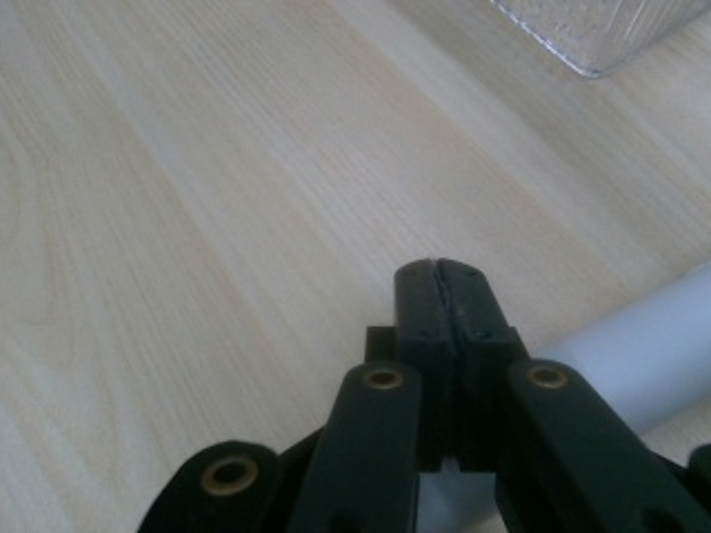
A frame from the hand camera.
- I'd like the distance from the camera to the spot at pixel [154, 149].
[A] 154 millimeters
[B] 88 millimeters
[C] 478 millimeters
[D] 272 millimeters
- A
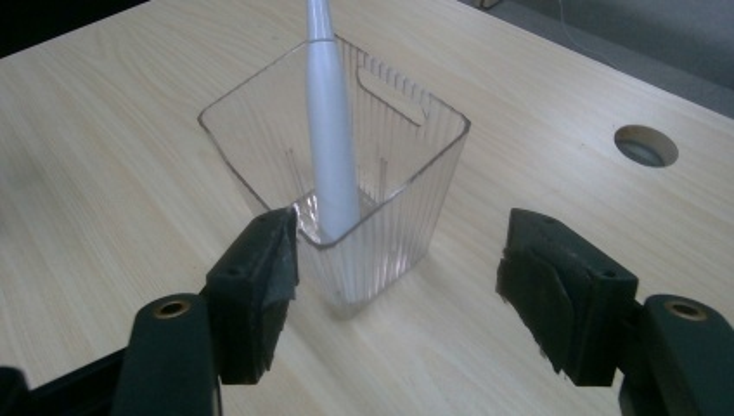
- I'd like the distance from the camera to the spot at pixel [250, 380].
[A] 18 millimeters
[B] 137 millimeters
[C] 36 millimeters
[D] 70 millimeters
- D
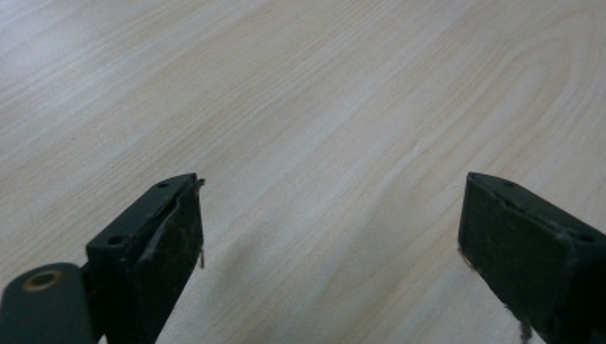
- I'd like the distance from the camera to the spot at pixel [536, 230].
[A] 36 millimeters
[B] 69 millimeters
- B
